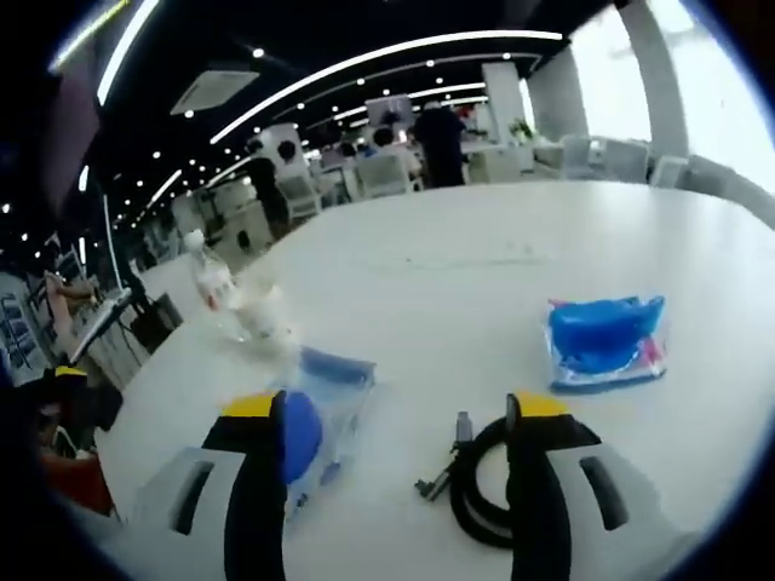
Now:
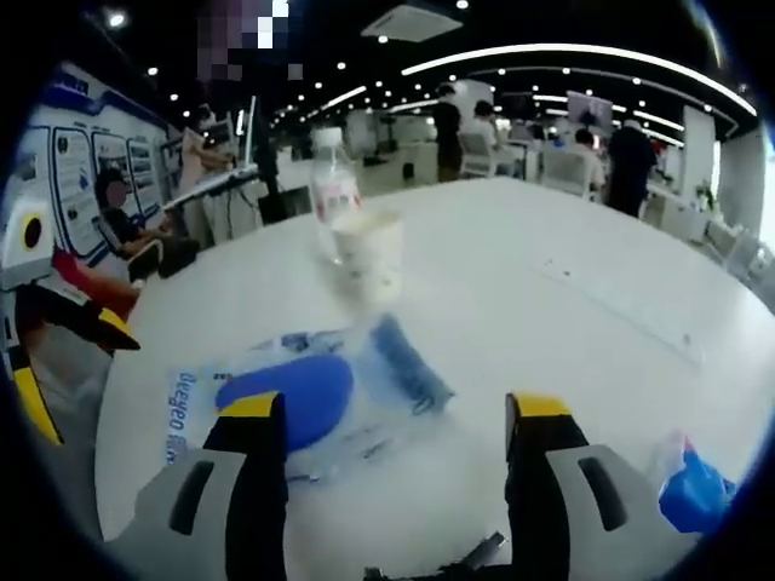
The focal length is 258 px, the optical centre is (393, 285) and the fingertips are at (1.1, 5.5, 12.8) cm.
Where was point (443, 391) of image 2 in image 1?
[367, 365]
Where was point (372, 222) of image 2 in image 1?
[257, 290]
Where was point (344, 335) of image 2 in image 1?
[281, 382]
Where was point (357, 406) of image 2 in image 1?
[325, 413]
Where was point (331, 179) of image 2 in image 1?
[209, 272]
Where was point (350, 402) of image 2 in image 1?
[320, 416]
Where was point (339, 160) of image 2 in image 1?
[206, 253]
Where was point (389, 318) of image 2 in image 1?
[307, 349]
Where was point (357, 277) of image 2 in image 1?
[267, 336]
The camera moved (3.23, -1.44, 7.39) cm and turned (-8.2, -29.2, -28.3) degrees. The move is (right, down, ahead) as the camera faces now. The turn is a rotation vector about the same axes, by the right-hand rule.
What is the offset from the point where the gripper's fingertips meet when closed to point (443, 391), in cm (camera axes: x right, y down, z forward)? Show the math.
Same point in image 1: (367, 365)
Lens distortion: too large to triangulate
Depth by eye ≈ 13.5 cm
Right of the camera ≈ 2.8 cm
Down from the camera ≈ 6.0 cm
Offset = (right, down, depth) − fingertips = (2.8, 6.0, 13.5) − (1.1, 5.5, 12.8) = (1.7, 0.5, 0.7) cm
Between the fingers? maybe
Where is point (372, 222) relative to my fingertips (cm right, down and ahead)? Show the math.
Same point in image 1: (257, 290)
Lens distortion: too large to triangulate
Depth by eye ≈ 26.6 cm
Right of the camera ≈ -2.2 cm
Down from the camera ≈ -6.7 cm
Offset = (right, down, depth) − fingertips = (-2.2, -6.7, 26.6) − (1.1, 5.5, 12.8) = (-3.3, -12.2, 13.8) cm
Between the fingers? no
